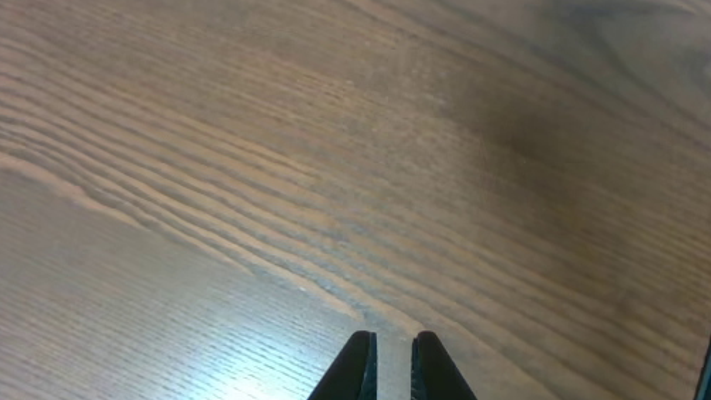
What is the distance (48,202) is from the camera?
320 millimetres

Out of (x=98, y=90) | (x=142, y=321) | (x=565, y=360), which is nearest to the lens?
(x=565, y=360)

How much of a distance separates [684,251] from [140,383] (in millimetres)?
364

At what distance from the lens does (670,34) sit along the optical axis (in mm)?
308

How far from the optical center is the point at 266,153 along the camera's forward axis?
315 mm

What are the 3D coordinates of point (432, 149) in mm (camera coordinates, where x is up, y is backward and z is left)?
(34, -308, -53)

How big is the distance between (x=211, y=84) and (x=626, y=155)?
289mm

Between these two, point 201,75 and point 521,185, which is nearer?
point 521,185

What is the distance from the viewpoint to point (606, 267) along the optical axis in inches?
11.47

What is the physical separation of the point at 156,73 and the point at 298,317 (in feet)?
0.635

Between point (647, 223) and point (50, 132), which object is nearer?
point (647, 223)

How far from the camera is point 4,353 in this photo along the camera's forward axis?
0.310 meters

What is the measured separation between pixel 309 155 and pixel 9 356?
0.752 feet

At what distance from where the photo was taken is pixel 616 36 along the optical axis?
0.310 meters

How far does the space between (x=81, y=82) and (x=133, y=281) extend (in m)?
0.143

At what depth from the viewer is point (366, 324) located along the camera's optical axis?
29.7 centimetres

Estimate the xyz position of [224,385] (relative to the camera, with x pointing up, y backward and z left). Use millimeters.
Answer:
(-117, -298, 82)

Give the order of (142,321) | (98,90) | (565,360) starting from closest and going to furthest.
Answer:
(565,360) < (142,321) < (98,90)

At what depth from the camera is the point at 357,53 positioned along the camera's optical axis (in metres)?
0.320

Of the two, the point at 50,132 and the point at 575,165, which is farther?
the point at 50,132

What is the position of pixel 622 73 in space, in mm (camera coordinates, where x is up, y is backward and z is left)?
(89, -307, -188)

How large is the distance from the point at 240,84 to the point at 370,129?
0.096m

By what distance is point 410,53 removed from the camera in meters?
0.318
